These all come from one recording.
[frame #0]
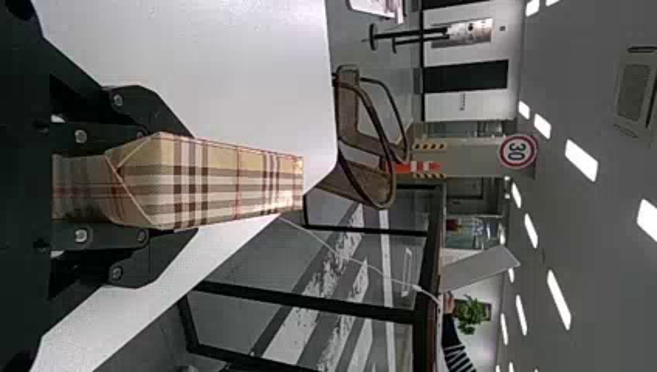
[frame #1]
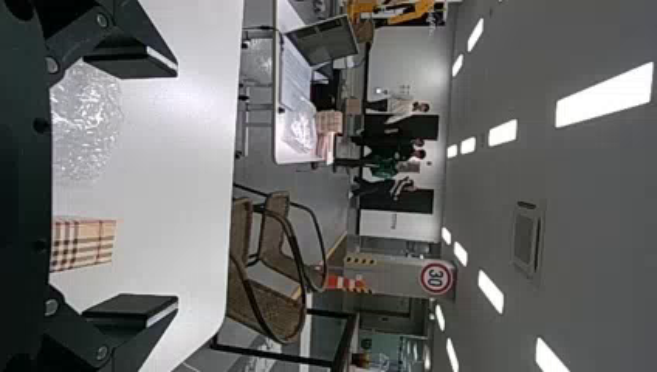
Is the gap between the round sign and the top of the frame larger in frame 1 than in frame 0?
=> yes
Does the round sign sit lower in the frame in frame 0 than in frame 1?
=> no
